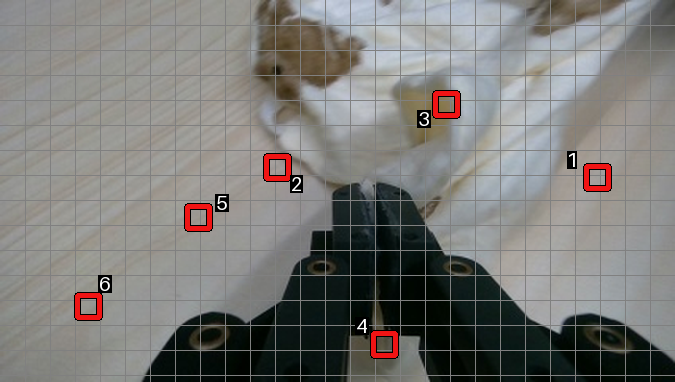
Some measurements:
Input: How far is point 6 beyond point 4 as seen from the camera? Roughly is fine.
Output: 38 mm
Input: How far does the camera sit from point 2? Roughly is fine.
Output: 169 mm
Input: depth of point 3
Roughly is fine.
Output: 120 mm
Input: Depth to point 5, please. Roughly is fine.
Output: 156 mm
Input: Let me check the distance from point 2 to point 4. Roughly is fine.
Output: 99 mm
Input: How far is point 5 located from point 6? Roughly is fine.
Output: 54 mm
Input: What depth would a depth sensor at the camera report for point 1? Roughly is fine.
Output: 167 mm
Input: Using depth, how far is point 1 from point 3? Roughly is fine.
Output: 103 mm
